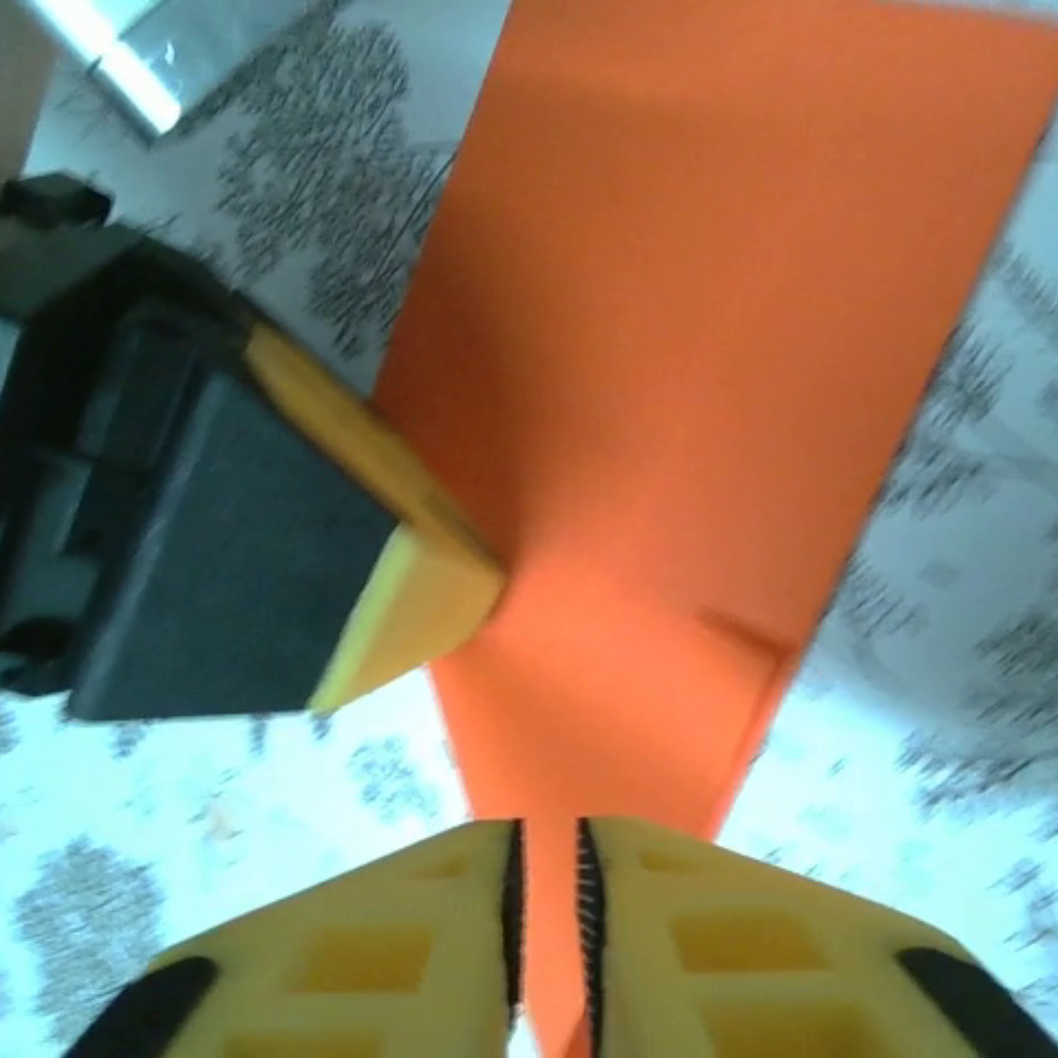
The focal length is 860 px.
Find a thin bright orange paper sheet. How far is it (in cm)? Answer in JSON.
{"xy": [724, 210], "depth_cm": 14.8}
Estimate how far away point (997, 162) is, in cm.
13.0
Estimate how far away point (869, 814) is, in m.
0.139
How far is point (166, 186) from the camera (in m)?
0.203
